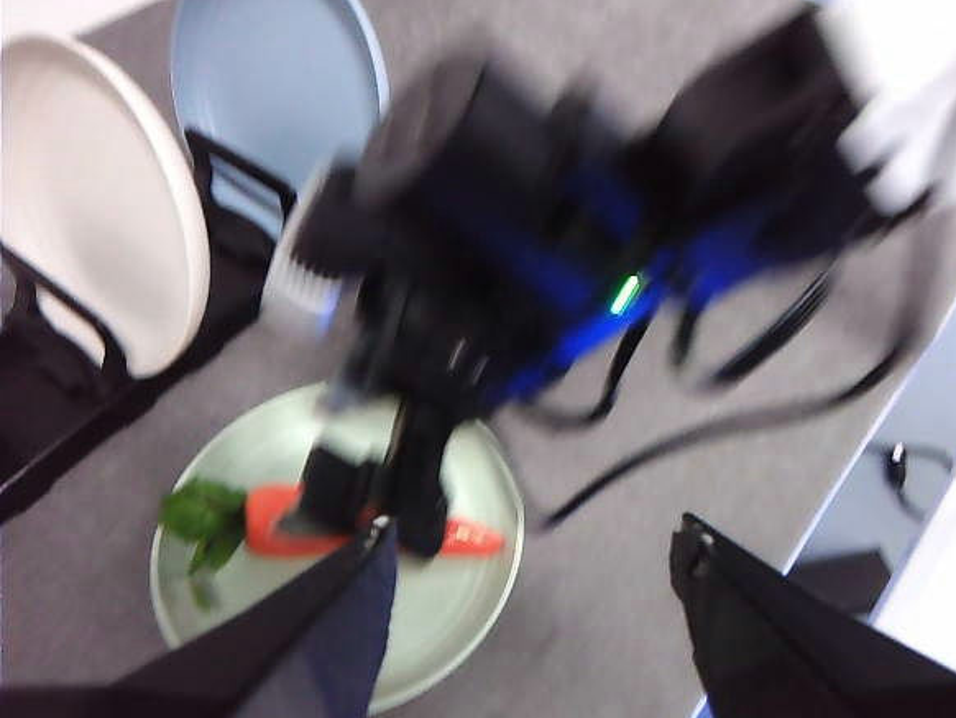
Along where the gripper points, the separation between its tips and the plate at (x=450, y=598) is 9.3 inches.
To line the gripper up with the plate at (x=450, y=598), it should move 1.9 inches left and 7.3 inches down.
